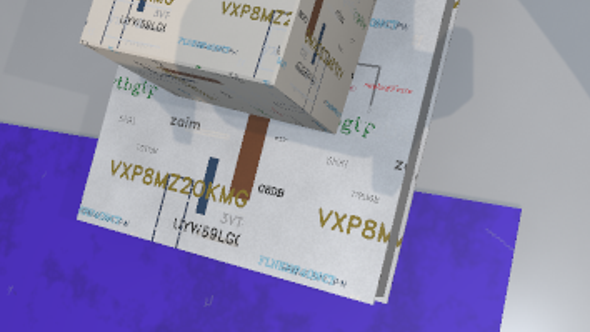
Nearer to camera: point (227,189), or point (212,49)? Reply in plain English.
Point (212,49) is in front.
From the camera, how far is the book near (292,171)? Roughly is fine. Reply in plain English.
I'd estimate 223 mm.
Please report the distance between the lens and point (572,55). Roughly is fine. Reply in plain English.
Somewhere near 221 mm.
